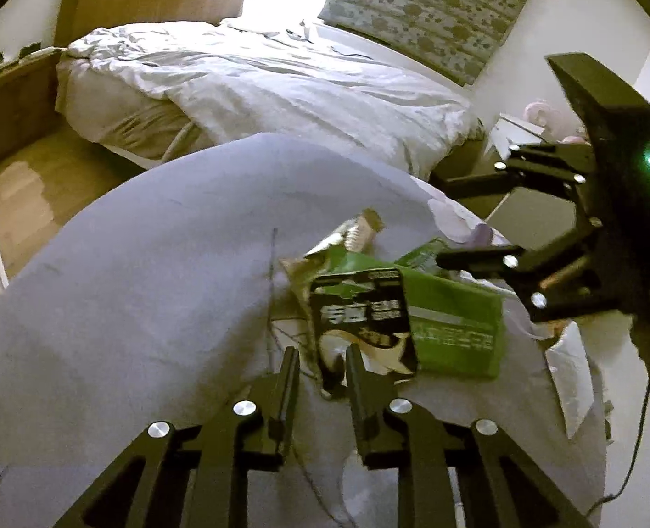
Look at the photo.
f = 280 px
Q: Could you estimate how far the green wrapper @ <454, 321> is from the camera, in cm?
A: It's 16.3 cm away.
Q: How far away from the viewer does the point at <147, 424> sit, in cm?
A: Approximately 8.1 cm.
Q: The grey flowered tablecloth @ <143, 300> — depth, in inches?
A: About 4.4 in from the camera.
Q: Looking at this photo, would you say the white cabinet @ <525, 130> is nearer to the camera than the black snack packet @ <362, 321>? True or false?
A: false
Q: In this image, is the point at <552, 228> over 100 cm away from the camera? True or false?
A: false
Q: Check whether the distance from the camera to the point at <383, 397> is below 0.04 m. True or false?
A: false
